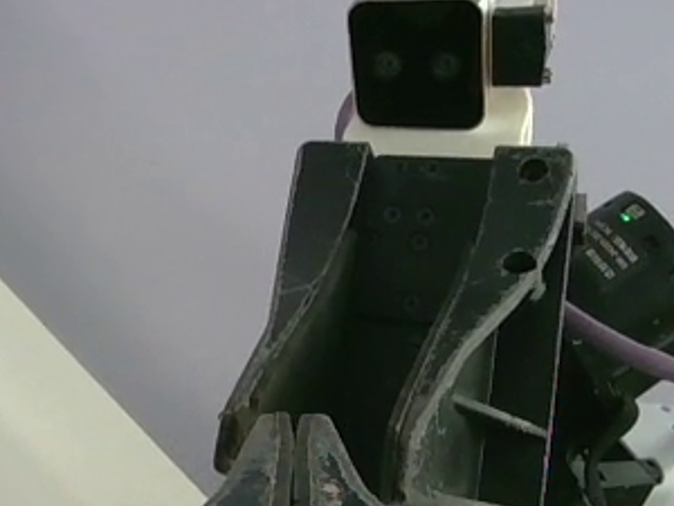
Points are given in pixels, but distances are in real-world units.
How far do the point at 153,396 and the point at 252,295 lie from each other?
0.429 ft

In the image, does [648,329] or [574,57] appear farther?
[574,57]

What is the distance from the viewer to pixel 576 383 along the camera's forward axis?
33.1 centimetres

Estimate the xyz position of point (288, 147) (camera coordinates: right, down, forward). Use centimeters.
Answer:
(-4.1, -8.7, 73.9)

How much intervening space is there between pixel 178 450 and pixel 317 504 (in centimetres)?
71.3

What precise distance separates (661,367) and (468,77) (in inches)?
4.72

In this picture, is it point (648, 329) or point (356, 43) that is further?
point (648, 329)

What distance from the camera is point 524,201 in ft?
0.754

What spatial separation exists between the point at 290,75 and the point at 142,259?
202 mm

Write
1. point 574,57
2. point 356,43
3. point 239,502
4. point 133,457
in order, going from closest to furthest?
point 239,502
point 356,43
point 133,457
point 574,57

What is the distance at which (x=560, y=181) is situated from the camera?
232mm

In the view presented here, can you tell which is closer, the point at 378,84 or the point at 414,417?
the point at 414,417

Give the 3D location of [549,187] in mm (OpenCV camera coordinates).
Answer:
(55, -17, 231)

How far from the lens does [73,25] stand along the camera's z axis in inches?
28.91

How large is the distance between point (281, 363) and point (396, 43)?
123mm

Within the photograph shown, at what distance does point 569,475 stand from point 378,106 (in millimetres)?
157

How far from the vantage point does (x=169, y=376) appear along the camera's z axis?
0.774m

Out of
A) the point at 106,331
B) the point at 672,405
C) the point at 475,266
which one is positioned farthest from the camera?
the point at 106,331

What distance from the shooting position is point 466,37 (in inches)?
10.39

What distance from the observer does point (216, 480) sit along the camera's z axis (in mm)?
780

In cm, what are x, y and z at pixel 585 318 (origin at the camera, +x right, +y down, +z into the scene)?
(8.3, 2.2, 29.7)

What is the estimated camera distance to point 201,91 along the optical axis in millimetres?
736

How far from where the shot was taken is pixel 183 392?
775mm
